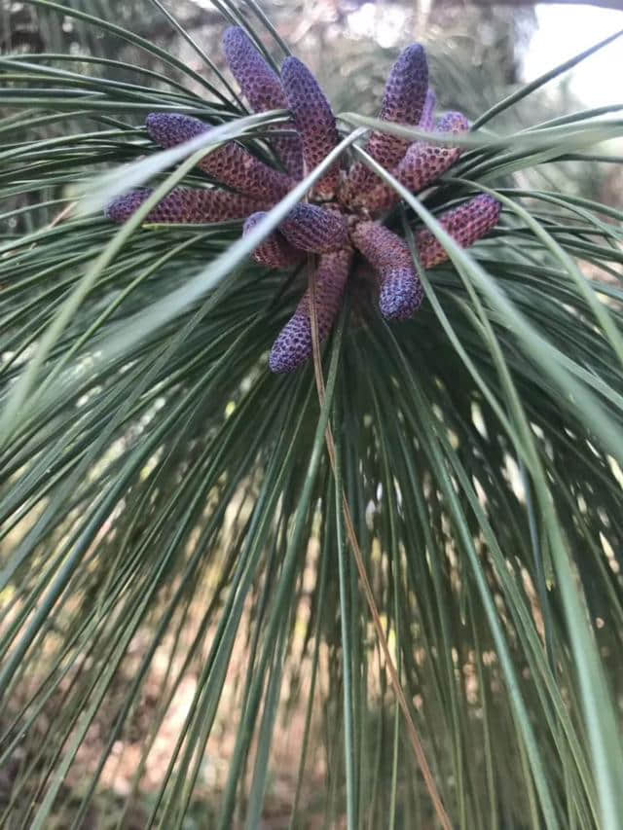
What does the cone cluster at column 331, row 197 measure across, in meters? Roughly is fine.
0.08 meters

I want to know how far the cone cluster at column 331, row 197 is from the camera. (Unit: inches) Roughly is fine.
10 inches

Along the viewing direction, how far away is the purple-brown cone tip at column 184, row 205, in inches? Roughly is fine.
9 inches

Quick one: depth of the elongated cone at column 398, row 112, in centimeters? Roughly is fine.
23 centimeters

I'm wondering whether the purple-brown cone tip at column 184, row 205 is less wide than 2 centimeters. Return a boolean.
true

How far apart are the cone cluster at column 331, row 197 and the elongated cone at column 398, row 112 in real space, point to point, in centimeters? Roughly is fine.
3 centimeters

